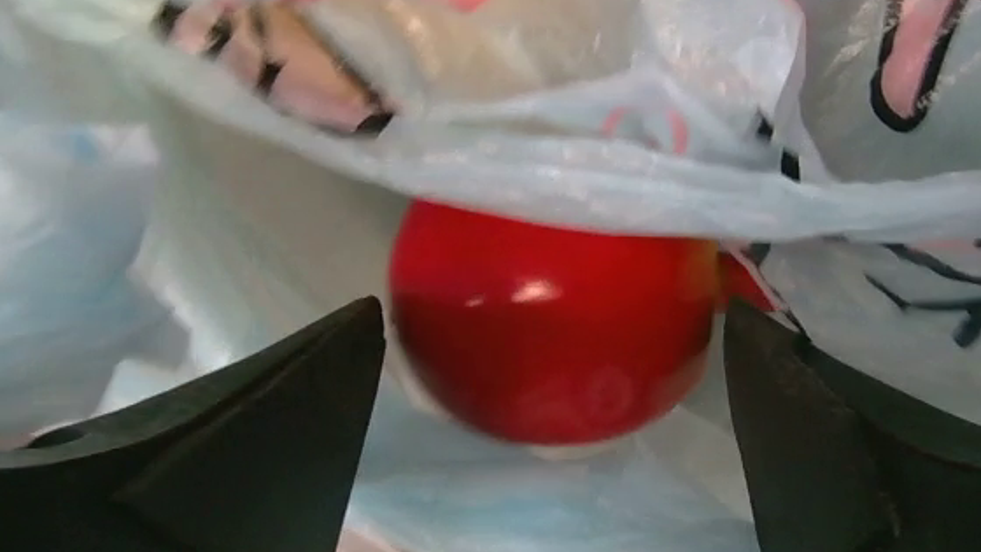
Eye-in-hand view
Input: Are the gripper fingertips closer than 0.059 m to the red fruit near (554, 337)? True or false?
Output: true
